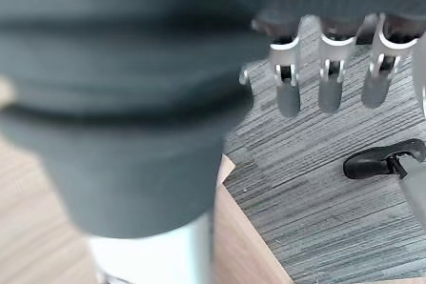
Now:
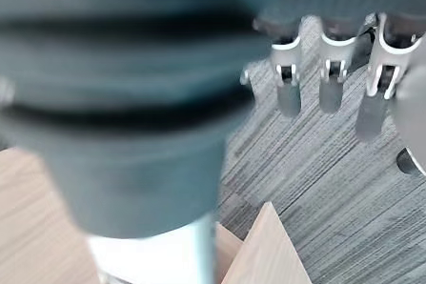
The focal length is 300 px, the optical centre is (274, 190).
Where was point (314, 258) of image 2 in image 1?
[300, 234]
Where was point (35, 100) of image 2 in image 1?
on the gripper
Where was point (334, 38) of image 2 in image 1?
on the gripper
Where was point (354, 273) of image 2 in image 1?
[333, 258]
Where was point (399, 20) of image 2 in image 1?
on the gripper
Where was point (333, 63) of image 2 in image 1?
on the gripper
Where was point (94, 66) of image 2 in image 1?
on the gripper
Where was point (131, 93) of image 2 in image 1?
on the gripper
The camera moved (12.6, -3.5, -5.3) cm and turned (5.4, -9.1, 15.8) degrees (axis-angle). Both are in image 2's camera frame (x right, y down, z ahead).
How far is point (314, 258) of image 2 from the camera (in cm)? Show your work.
In image 1: (300, 234)
Lens distortion: small
Corrected for the turn = (300, 234) rotated by (-5.4, 9.1, -15.8) degrees = (365, 249)
Parallax in x = 365 - 314 = 51 px
Pixels from centre = 365 - 274 = 91 px
Depth = (focal length * move right - pixels from centre * move ahead) / parallax = (300 * 12.6 - 91 * (-5.3)) / 51 = (3780 - (-482.3)) / 51 = 4262.3 / 51 = 83.6 cm
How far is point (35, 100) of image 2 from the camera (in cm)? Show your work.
In image 1: it moves with the camera, so can't triangulate
Estimated depth ~ 5.2 cm
